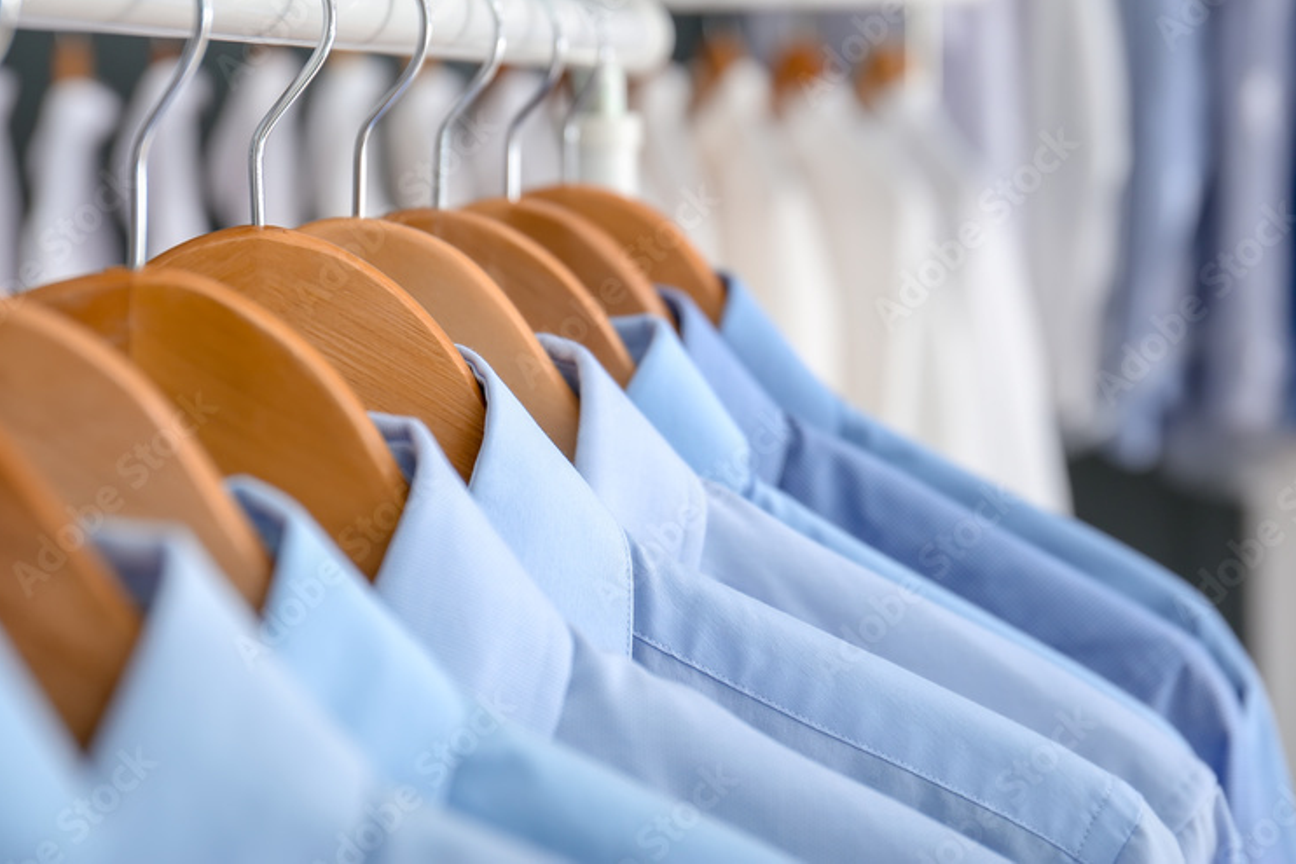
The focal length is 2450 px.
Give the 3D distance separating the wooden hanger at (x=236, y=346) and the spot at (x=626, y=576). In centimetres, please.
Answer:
10.7
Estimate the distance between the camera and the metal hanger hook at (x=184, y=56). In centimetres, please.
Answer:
54.6
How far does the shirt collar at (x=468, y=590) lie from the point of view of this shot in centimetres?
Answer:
53.0
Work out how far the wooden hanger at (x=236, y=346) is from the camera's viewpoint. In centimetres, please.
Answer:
52.6
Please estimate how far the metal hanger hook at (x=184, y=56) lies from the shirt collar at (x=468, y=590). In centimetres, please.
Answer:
13.5
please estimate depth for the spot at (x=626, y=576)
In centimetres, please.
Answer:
57.0
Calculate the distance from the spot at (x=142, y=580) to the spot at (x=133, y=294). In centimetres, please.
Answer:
7.1
